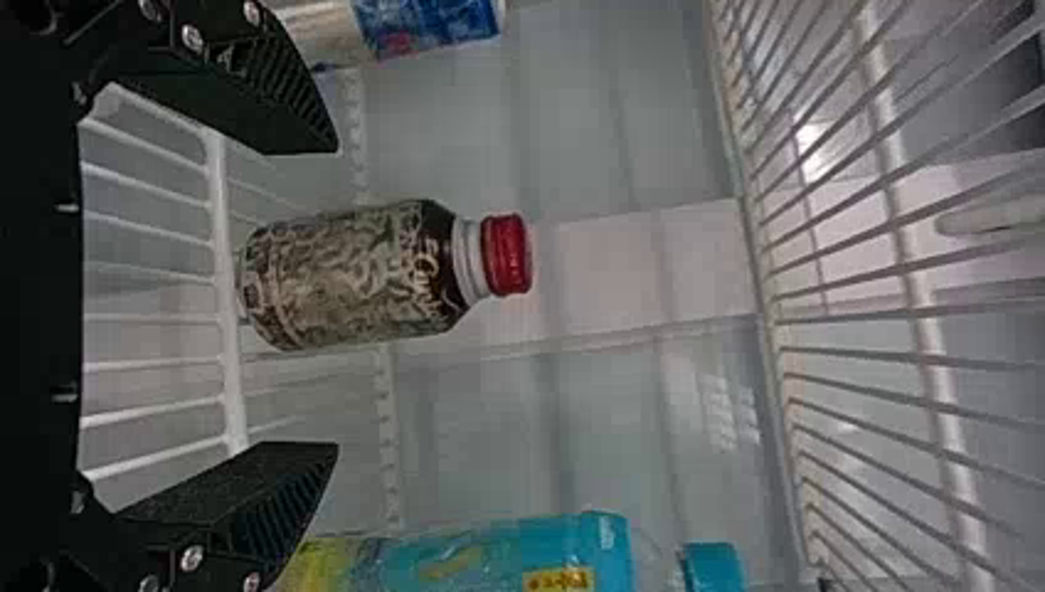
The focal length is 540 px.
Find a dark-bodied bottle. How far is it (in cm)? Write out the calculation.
Pixel: (425, 272)
Edge pixels: (240, 292), (529, 252)
Apparent size = √((529 - 240)² + (292 - 252)²) = 292 px
True size ≈ 12.9 cm
Depth = focal length × true size / apparent size = 540 × 12.9 / 292 = 23.9 cm
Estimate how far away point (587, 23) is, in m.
0.409
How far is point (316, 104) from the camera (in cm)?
15.9
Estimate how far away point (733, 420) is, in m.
0.377
